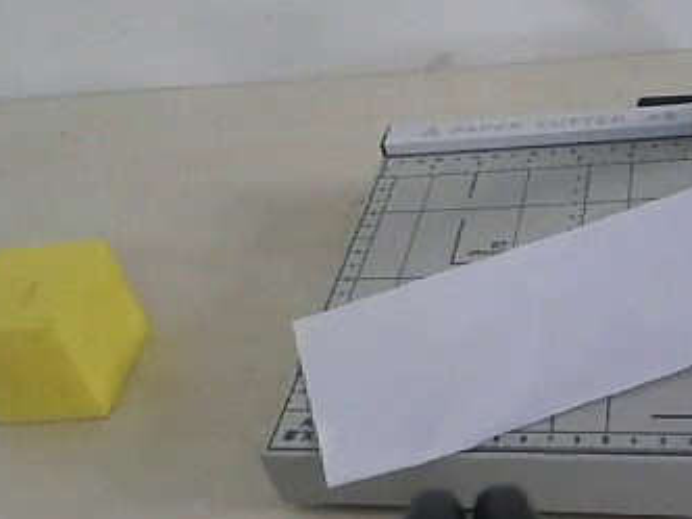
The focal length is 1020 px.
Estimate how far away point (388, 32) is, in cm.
68.0
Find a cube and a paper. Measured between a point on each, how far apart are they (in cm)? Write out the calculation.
Cube: pixel (44, 332), depth ≈ 45.1 cm
Paper: pixel (488, 347), depth ≈ 41.3 cm
Difference in the image plane ≈ 19.3 cm
Depth difference = 45.1 - 41.3 = 3.8 cm
Distance = sqrt(difference in the image plane^2 + depth difference^2) = sqrt(19.3^2 + 3.8^2) = 19.7 cm
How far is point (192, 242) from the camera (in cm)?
58.7
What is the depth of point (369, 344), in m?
0.427
